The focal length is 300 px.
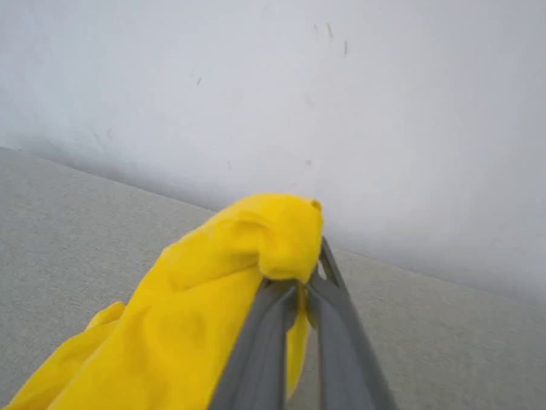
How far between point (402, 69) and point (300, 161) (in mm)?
170

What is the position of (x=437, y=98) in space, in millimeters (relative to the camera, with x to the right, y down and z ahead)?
(160, -104, 274)

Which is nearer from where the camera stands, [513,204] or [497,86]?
[497,86]

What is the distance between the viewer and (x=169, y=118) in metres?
0.441

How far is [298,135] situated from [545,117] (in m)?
0.252

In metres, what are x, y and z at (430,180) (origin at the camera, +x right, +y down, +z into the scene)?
(0.188, -0.030, 0.340)

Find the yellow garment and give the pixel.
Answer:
(190, 323)

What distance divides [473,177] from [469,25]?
16.1 centimetres

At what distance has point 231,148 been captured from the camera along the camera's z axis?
0.434 meters

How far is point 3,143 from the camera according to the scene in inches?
27.17

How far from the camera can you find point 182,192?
21.92 inches

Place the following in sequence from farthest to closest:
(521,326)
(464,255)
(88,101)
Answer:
(88,101)
(464,255)
(521,326)

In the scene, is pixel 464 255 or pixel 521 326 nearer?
pixel 521 326

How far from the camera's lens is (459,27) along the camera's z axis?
229mm

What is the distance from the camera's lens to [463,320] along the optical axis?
11.43 inches

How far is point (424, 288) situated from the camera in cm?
31.9

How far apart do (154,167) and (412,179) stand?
1.384ft

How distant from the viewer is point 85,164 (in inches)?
24.25
